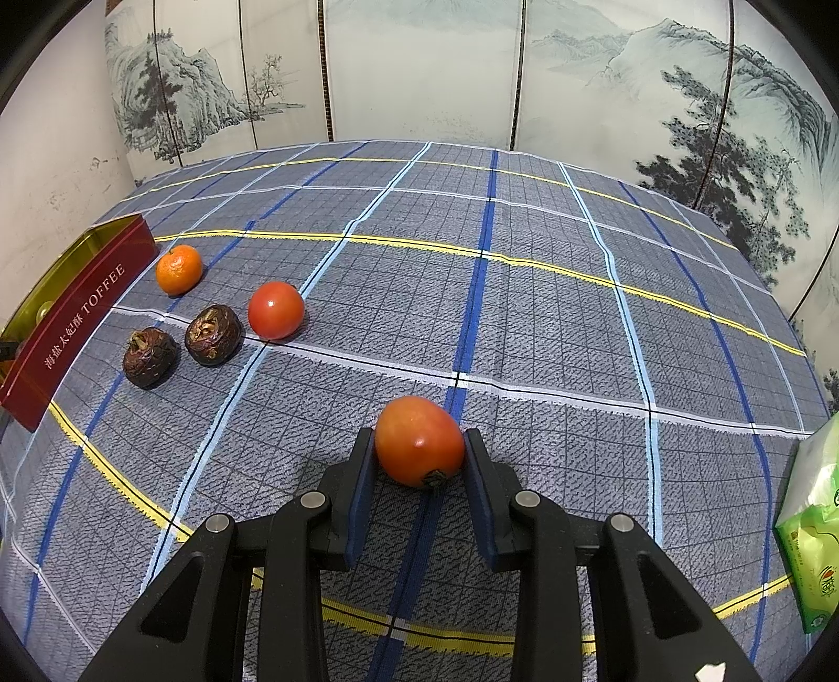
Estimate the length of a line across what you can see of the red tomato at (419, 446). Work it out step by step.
Real size ≈ 3.2 cm
Edge pixels: (407, 395), (429, 485)
Size in the image = √((429 − 407)² + (485 − 395)²) = 93 px
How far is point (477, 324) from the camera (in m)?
0.173
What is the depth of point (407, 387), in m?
0.147
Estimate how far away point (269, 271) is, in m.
0.209
